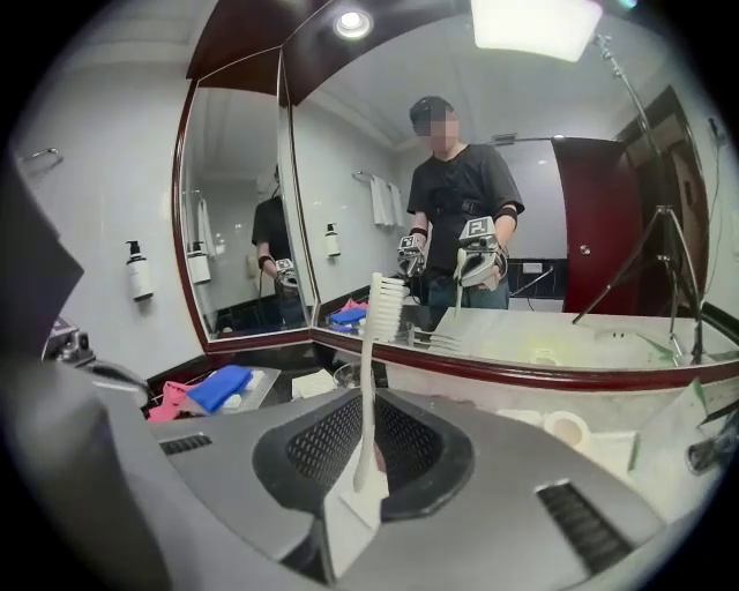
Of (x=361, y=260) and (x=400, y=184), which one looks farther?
(x=400, y=184)

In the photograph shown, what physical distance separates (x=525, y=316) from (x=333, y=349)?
0.76 m

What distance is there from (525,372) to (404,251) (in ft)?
1.94

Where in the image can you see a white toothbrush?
(370, 381)

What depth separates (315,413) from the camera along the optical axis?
0.231ft

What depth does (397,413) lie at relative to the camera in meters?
0.08

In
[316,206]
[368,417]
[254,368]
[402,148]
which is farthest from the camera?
[402,148]

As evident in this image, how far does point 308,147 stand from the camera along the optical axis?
2.304 ft

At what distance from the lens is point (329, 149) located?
2.677 feet

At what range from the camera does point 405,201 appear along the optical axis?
1485 millimetres

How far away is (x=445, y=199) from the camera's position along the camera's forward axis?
685 mm

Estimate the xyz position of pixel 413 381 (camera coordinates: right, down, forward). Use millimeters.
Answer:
(77, 152, 300)

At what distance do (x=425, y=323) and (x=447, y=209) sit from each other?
0.52 metres

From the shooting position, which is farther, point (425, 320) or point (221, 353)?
point (425, 320)

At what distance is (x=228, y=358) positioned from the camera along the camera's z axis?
0.45m

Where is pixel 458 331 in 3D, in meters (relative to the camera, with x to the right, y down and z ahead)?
(0.317, 0.118, 0.591)

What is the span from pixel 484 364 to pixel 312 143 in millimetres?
1161

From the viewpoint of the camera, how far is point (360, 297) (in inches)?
43.68
